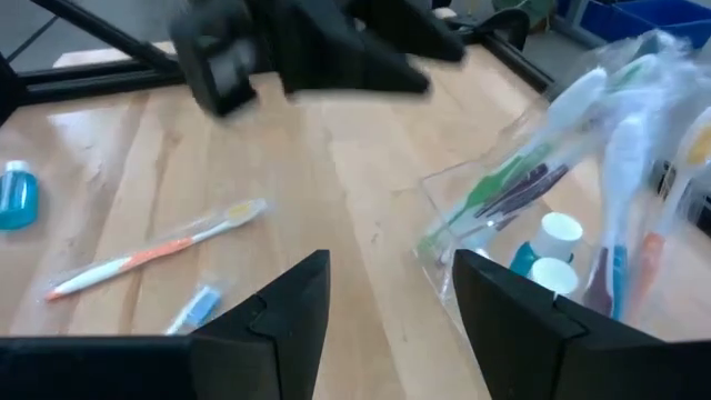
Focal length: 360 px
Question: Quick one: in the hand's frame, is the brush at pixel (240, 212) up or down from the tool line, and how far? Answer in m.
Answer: down: 0.073 meters

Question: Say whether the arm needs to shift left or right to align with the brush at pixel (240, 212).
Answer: left

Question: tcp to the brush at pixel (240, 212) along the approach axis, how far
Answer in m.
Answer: 0.215 meters

